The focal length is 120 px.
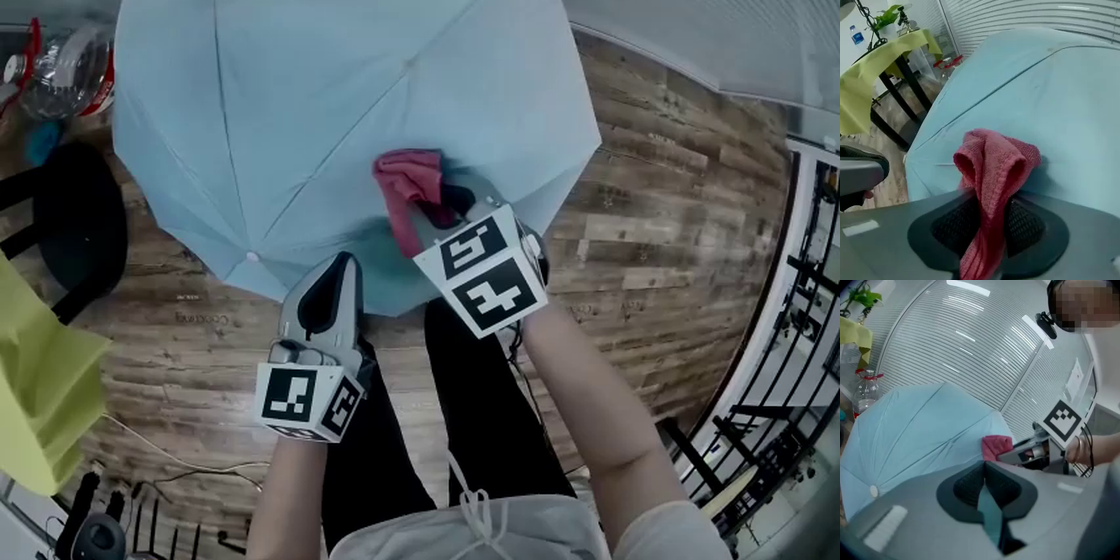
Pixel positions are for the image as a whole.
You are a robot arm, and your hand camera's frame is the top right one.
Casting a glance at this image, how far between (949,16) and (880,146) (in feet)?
4.87

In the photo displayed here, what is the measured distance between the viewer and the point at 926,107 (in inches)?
40.16

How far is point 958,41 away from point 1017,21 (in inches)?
22.26

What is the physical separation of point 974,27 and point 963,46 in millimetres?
234

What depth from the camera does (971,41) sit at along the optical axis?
0.64 meters

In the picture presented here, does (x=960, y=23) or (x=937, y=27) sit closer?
(x=960, y=23)

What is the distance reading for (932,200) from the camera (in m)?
0.08

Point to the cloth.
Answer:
(991, 166)

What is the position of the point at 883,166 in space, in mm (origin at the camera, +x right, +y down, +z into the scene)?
(-94, 28, 104)

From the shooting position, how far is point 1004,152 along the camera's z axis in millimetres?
84

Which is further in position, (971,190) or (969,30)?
(969,30)

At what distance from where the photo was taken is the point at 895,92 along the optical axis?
3.536 ft

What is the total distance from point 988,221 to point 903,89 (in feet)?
9.52

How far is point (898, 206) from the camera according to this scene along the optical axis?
2.37 inches

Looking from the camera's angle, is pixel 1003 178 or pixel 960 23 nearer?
pixel 1003 178

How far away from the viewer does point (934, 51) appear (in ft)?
2.23

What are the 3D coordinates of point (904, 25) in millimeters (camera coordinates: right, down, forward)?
(-575, -794, 579)

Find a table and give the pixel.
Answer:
(870, 74)

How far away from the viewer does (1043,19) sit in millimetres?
272
